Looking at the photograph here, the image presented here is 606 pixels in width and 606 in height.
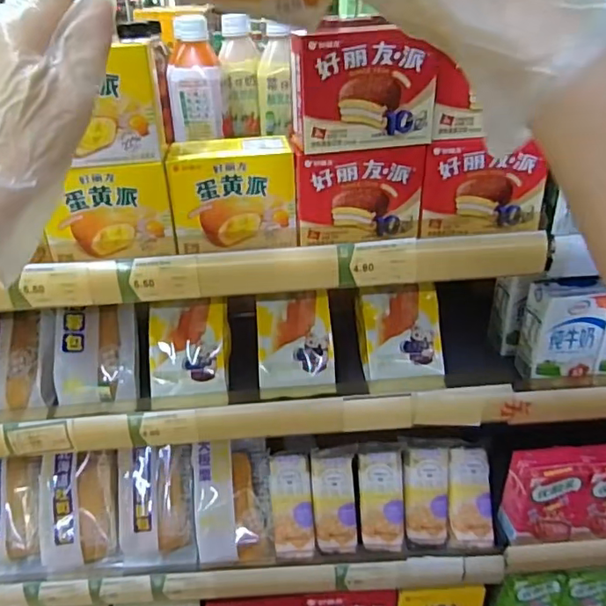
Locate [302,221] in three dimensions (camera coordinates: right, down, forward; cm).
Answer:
(-0.1, -7.1, 46.5)

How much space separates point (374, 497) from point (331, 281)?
0.280 metres

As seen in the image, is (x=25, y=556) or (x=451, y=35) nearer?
(x=451, y=35)

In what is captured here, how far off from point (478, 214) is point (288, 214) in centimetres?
16.5

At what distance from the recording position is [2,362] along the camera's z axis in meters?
0.549

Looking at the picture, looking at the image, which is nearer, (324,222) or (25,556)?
(324,222)

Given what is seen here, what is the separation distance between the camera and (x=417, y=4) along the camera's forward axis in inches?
8.57

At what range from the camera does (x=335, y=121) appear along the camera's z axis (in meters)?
0.421

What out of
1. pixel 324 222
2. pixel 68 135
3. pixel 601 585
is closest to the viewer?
pixel 68 135

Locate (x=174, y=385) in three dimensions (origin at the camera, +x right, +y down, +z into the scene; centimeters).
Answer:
(-13.5, 8.7, 56.1)

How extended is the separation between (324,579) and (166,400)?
275 mm

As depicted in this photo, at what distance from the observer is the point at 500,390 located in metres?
0.561

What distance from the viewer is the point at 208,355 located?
558 mm

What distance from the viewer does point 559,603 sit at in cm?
68.5

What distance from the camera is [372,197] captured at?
0.460m

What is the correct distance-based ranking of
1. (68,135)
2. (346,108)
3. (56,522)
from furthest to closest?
(56,522) > (346,108) > (68,135)

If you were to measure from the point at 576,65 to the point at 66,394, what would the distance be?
1.708 feet

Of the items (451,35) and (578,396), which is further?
(578,396)

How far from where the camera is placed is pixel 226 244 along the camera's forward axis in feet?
1.543

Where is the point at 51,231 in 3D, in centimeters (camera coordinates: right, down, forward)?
(-21.3, -6.0, 44.6)

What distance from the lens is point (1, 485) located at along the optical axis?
60.8 centimetres

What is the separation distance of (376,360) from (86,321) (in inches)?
12.29

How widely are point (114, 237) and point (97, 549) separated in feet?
1.242
